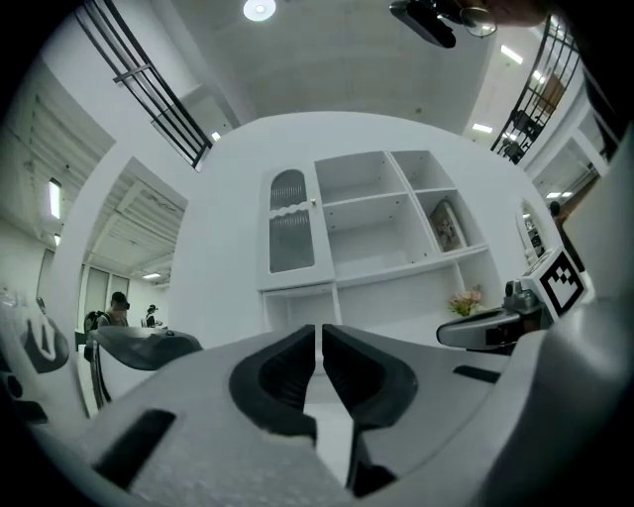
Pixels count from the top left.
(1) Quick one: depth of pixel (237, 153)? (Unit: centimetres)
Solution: Approximately 139.8 centimetres.
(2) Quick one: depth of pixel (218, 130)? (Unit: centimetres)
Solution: Approximately 316.4 centimetres.
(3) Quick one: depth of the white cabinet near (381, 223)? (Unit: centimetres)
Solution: Approximately 79.9 centimetres.
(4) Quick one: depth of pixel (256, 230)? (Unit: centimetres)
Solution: Approximately 94.5 centimetres.
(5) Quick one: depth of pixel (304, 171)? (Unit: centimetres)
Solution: Approximately 69.3 centimetres.
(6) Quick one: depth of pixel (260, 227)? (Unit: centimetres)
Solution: Approximately 63.0 centimetres.
